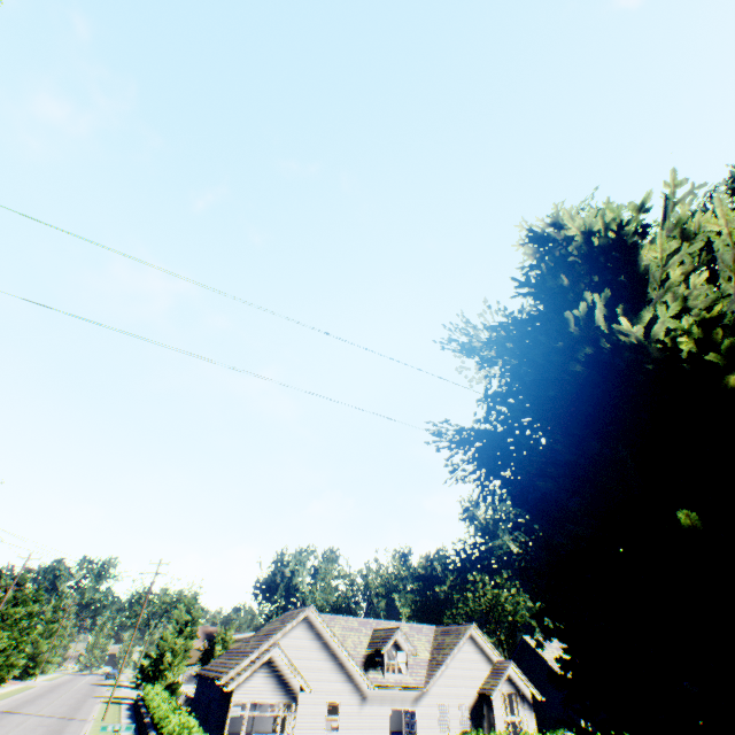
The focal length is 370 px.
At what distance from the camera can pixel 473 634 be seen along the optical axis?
31984mm

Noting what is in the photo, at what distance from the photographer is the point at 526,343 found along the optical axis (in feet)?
19.1

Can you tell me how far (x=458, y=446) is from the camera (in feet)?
32.0

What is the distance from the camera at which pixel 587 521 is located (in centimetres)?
814

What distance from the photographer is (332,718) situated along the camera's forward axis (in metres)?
24.5

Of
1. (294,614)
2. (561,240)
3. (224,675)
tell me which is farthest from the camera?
(294,614)

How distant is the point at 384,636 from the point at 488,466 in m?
27.5

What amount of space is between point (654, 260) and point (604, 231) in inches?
27.6

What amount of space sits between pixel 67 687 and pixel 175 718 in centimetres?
5910

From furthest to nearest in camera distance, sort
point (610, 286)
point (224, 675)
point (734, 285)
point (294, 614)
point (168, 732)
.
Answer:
1. point (294, 614)
2. point (224, 675)
3. point (168, 732)
4. point (610, 286)
5. point (734, 285)

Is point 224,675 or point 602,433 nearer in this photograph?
point 602,433

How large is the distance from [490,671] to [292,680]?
1764 cm

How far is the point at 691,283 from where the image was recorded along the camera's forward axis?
163 inches

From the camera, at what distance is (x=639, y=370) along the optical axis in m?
3.47

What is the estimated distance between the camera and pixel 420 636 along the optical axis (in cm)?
3344

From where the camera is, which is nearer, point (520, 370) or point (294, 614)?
point (520, 370)

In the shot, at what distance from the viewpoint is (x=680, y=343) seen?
3762 millimetres

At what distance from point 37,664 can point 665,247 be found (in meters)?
101

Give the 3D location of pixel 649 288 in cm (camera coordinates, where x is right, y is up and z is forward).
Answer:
(327, 91, 426)

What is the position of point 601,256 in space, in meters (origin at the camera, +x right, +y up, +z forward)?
(3.11, 1.47, 4.89)

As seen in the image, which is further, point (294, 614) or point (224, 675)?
point (294, 614)

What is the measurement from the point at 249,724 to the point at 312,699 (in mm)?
10313

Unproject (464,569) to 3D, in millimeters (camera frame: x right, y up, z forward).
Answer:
(19079, -39625, 72250)
